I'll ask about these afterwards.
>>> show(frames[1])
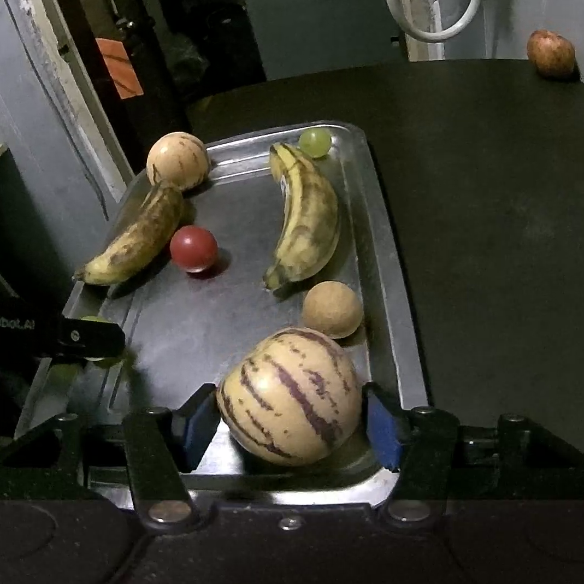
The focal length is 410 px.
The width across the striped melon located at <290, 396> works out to 4 centimeters.
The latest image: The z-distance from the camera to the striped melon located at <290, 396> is 11 centimeters.
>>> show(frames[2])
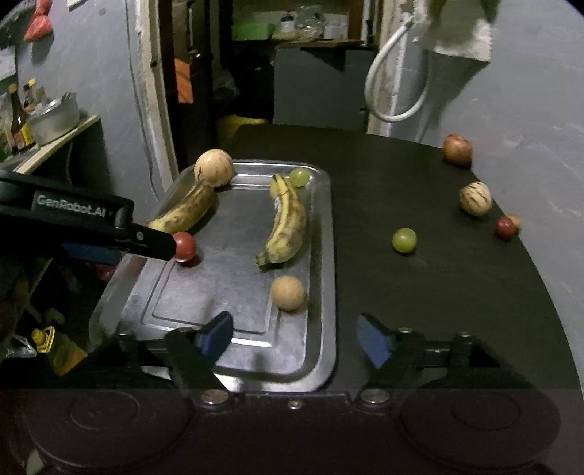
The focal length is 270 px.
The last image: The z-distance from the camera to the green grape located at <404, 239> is 27 centimeters.
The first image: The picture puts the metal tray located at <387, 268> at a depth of 20 centimeters.
